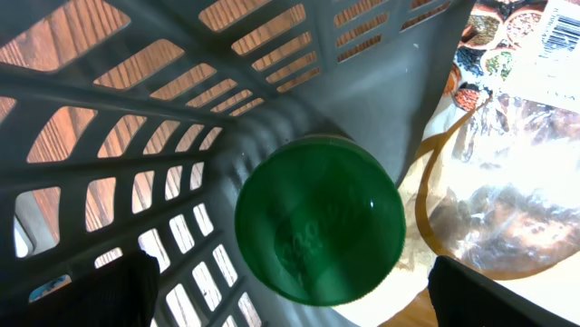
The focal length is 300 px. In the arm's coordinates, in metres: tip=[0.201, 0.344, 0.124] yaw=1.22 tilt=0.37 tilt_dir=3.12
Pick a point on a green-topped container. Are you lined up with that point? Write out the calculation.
Green-topped container: at (321, 213)
Going straight down, the gripper lands at: (295, 245)
Gap right in the image ~ 0.010 m
Gap up in the image ~ 0.013 m
Image right, in the arm's axes = (cos(yaw), sin(yaw)) = (cos(1.22), sin(1.22)) = (0.344, 0.939)
Image up, in the arm's axes = (-sin(yaw), cos(yaw)) = (-0.939, 0.344)
Move = gap right * image right + gap up * image up = 0.010 * (0.344, 0.939) + 0.013 * (-0.939, 0.344) = (-0.009, 0.014) m
New position = tip + move = (0.201, 0.344) + (-0.009, 0.014) = (0.192, 0.358) m
Length of the move = sqrt((-0.009)**2 + 0.014**2) = 0.017 m
Lined up (within 0.02 m)? 0.017 < 0.02, so yes
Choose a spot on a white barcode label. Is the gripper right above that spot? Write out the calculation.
White barcode label: at (545, 76)
Going straight down, the gripper lands at: (295, 245)
Gap right in the image ~ 0.106 m
Gap up in the image ~ 0.070 m
Image right, in the arm's axes = (cos(yaw), sin(yaw)) = (cos(1.22), sin(1.22)) = (0.344, 0.939)
Image up, in the arm's axes = (-sin(yaw), cos(yaw)) = (-0.939, 0.344)
Move = gap right * image right + gap up * image up = 0.106 * (0.344, 0.939) + 0.070 * (-0.939, 0.344) = (-0.029, 0.124) m
New position = tip + move = (0.201, 0.344) + (-0.029, 0.124) = (0.172, 0.468) m
Length of the move = sqrt((-0.029)**2 + 0.124**2) = 0.127 m
Lined up (within 0.02 m)? 0.127 >= 0.02, so no
